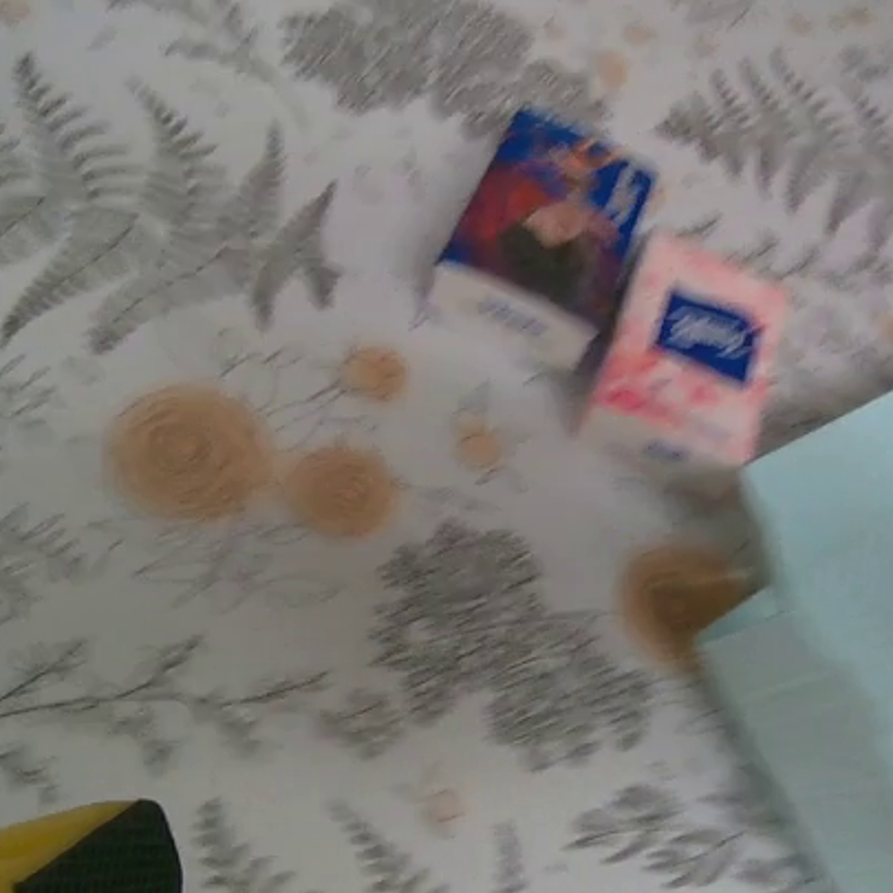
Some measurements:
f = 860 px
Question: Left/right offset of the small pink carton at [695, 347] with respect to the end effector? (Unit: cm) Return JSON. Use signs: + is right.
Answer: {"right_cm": 3.5}

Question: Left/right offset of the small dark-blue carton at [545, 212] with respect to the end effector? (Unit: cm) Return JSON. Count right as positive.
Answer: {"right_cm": -1.1}

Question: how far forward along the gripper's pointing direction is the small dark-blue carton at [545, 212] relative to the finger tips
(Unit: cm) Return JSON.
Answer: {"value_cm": 21.0}

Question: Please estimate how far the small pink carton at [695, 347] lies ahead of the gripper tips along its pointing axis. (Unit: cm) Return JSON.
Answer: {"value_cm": 19.2}

